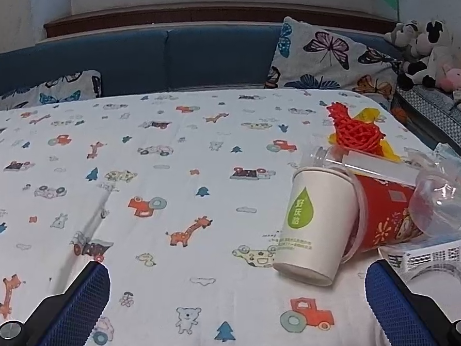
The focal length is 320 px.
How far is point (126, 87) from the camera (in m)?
1.347
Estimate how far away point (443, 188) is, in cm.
22.9
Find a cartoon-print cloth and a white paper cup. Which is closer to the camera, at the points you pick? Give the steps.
Cartoon-print cloth: pixel (132, 195), depth: about 37.1 cm
White paper cup: pixel (314, 230), depth: about 24.0 cm
Depths: 24.0 < 37.1
Closer: white paper cup
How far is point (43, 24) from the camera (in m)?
1.384
